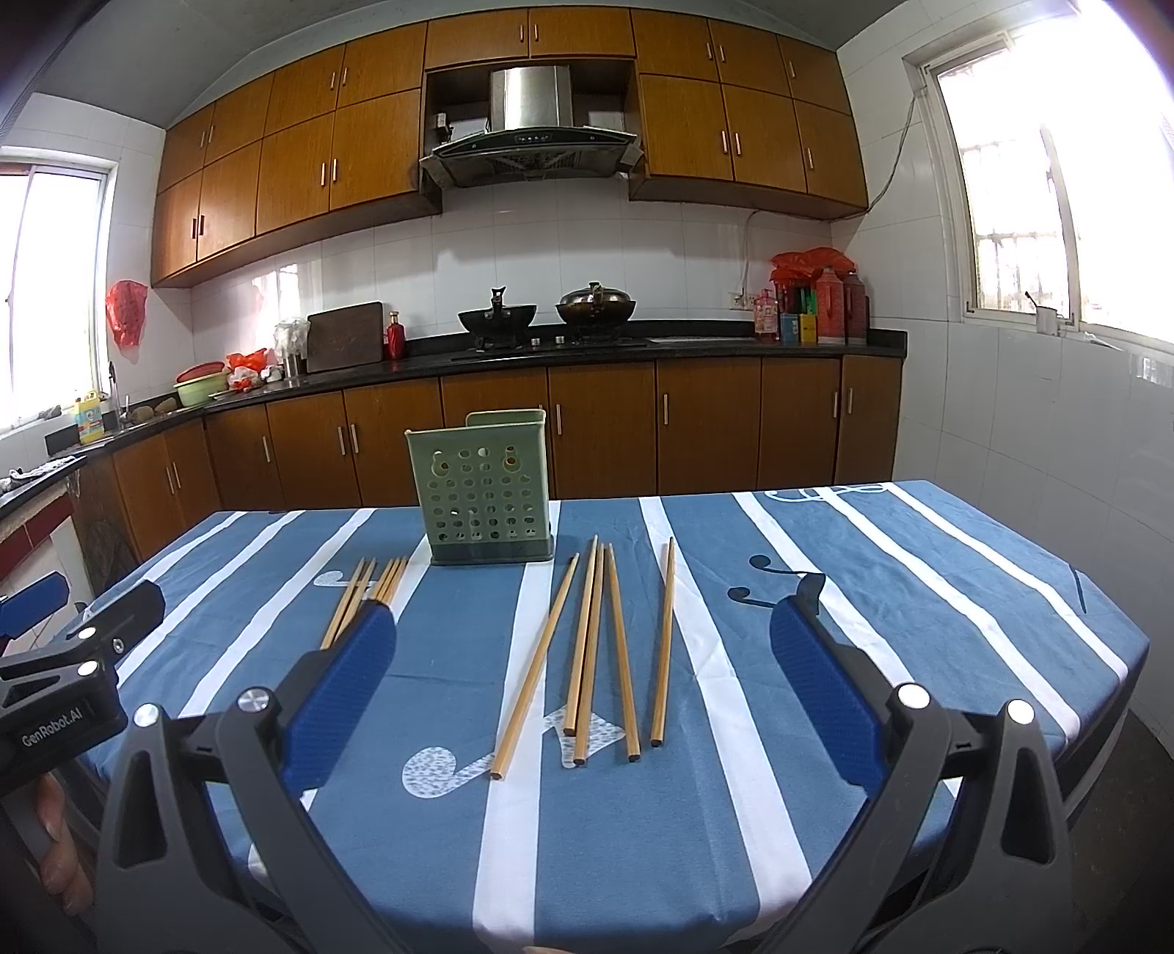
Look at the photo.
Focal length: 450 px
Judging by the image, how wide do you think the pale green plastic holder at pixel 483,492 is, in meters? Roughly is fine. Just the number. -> 0.13
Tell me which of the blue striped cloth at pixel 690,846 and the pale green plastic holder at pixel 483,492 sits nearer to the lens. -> blue striped cloth
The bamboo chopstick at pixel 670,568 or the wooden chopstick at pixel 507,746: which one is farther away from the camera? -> bamboo chopstick
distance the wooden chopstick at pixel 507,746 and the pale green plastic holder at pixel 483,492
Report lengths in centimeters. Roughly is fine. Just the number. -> 25
